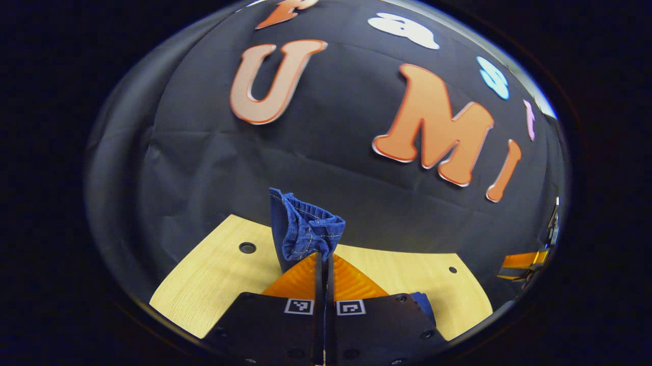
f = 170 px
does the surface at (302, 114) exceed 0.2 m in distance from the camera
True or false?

True

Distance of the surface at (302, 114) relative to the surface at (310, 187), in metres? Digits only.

0.240

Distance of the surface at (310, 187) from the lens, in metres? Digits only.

0.482

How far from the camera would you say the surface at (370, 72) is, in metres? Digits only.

0.301

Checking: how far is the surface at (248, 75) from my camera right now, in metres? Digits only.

0.336

